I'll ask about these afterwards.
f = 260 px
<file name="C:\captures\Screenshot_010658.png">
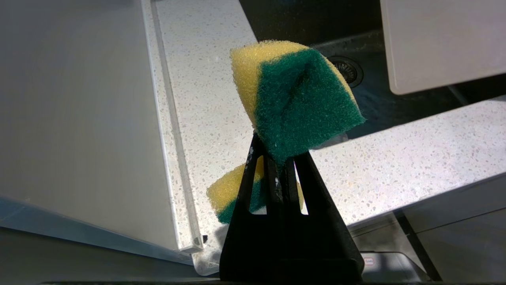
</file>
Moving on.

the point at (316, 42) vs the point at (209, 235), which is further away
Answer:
the point at (316, 42)
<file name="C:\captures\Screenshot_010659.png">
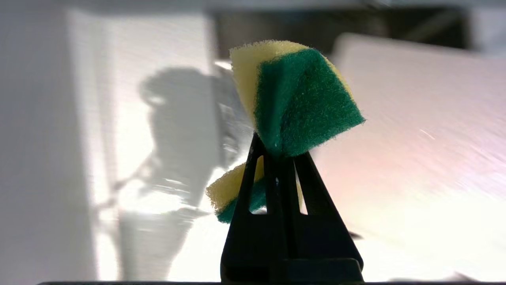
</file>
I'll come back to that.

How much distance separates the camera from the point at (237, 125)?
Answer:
41.9 cm
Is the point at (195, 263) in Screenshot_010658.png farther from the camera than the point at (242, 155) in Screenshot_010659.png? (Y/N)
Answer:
N
